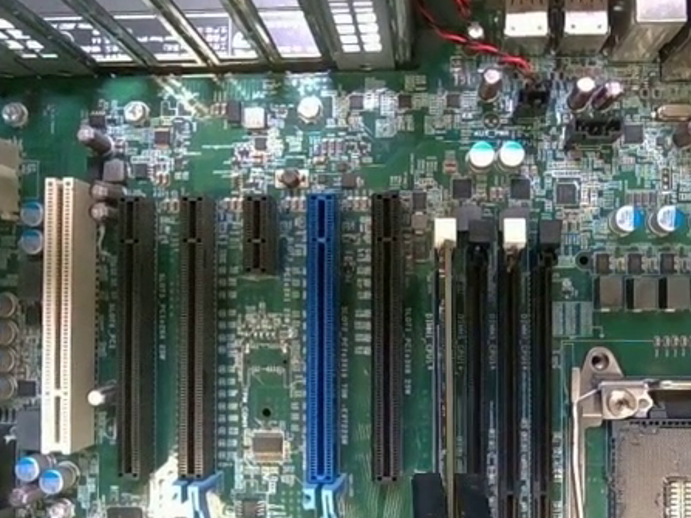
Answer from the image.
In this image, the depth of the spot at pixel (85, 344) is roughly 20.1 centimeters.
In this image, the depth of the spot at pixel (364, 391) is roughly 19.6 centimeters.
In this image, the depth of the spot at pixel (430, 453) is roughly 19.0 centimeters.
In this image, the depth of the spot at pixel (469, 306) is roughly 19.0 centimeters.
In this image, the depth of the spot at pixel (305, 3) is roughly 16.5 centimeters.
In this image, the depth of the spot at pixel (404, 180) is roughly 20.1 centimeters.
